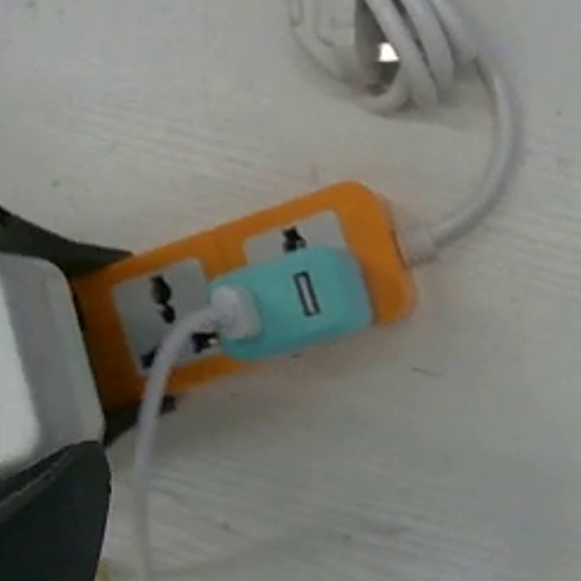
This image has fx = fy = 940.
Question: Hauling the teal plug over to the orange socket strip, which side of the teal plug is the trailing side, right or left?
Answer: Right.

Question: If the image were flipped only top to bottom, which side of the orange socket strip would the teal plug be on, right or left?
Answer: Right.

